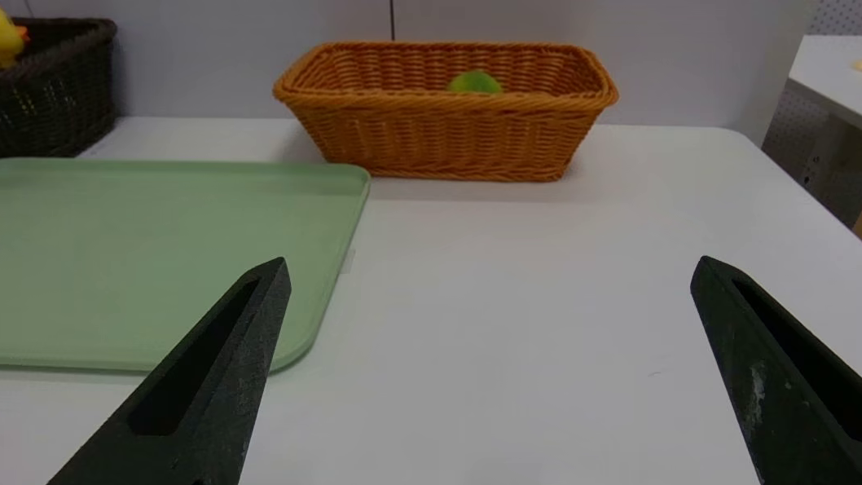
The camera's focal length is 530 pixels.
> Estimate how far the green tray located at (82, 251) lies from the orange basket located at (390, 125) in the physical scene.
Somewhere around 25.9 centimeters.
> Please tell me the depth of the green tray as seen from the camera.
39.5 centimeters or so.
> How long does the orange basket measure from end to end?
Looks like 25.5 centimeters.
> Find the depth of the orange basket.
Roughly 45.0 centimeters.
